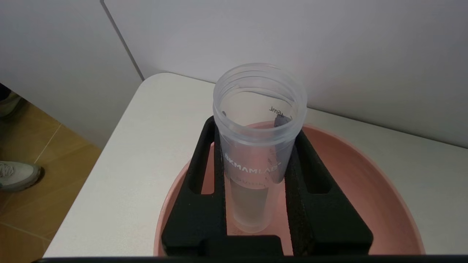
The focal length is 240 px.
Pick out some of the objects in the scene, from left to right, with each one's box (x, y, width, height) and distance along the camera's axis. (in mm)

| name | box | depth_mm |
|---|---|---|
| white shoe | [0, 161, 44, 30] | 918 |
| pink plate | [154, 125, 270, 131] | 142 |

